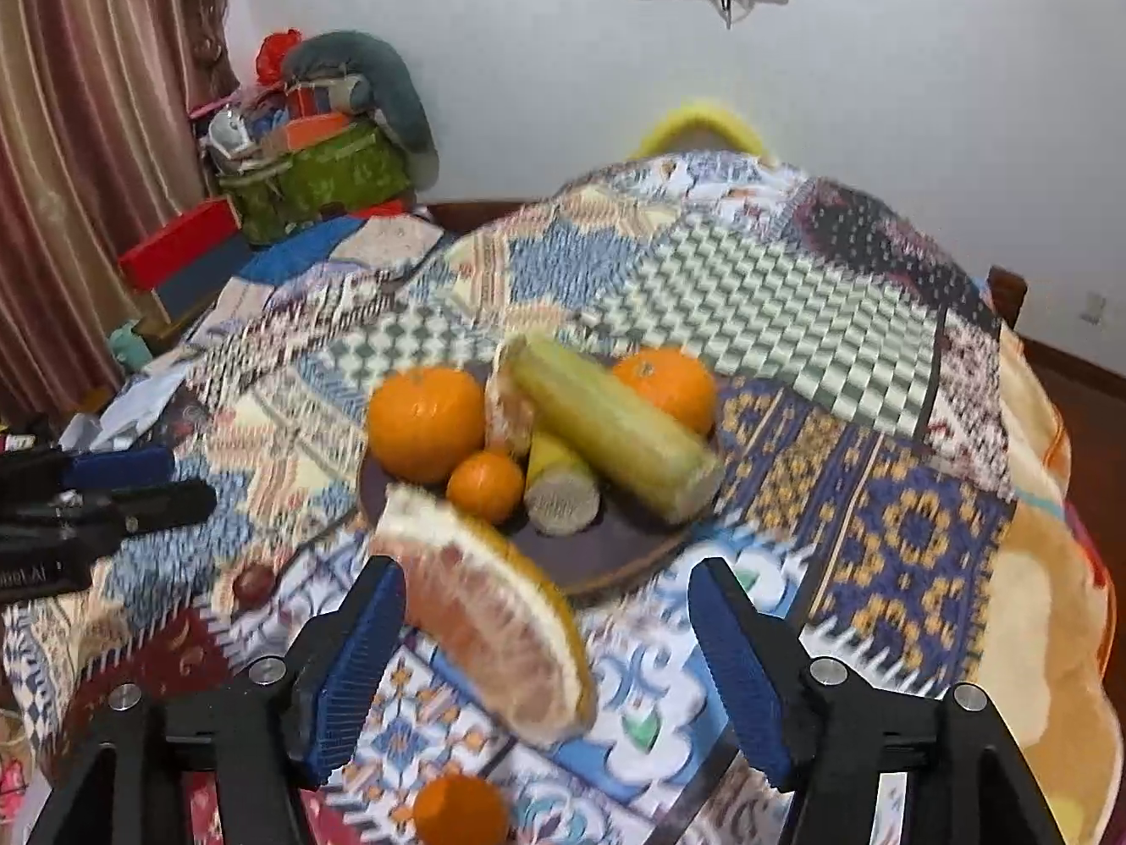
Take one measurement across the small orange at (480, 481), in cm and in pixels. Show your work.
Actual span ≈ 3.3 cm
Edges: (454, 471), (521, 498)
Apparent span = √((521 − 454)² + (498 − 471)²) = 72 px
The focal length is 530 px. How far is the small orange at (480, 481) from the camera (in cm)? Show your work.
Depth = focal length × actual span ÷ apparent span = 530 × 3.3 ÷ 72 = 24.3 cm
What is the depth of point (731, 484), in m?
0.245
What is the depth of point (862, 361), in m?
0.304
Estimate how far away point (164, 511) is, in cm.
14.9
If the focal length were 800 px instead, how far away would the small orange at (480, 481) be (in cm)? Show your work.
Depth = focal length × actual span ÷ apparent span = 800 × 3.3 ÷ 72 = 36.7 cm
